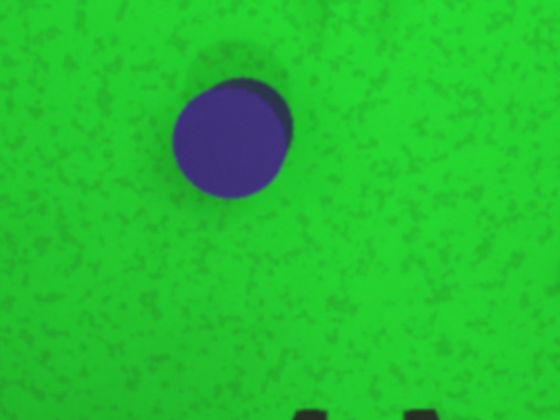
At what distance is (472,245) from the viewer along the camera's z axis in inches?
10.49

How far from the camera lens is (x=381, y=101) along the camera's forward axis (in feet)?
0.832

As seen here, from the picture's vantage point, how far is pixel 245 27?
251mm

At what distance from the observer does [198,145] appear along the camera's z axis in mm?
232

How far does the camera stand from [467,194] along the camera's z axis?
0.261 m

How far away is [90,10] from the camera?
25.5cm
